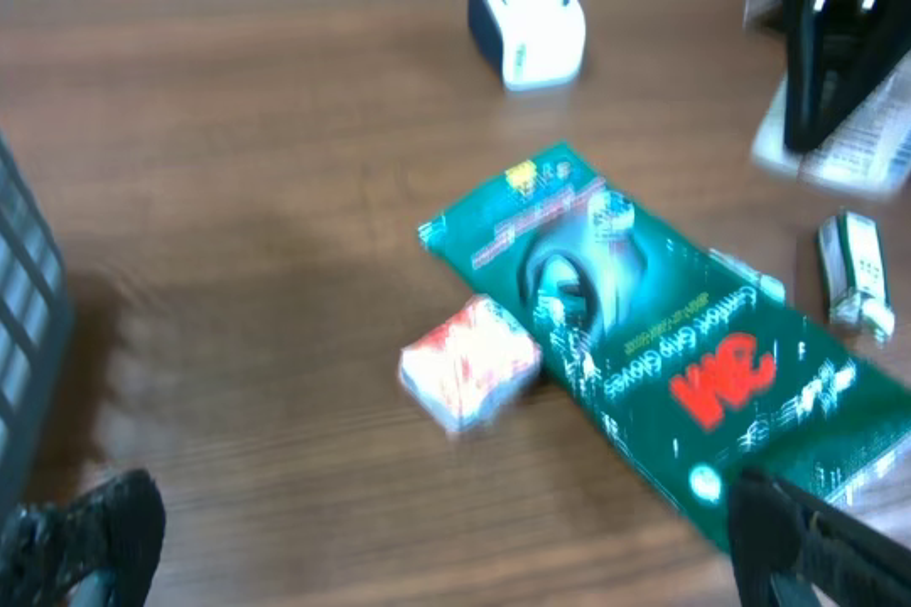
Input: From the wrist camera view, how far is the green packet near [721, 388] from the fingertips?
Output: around 0.244m
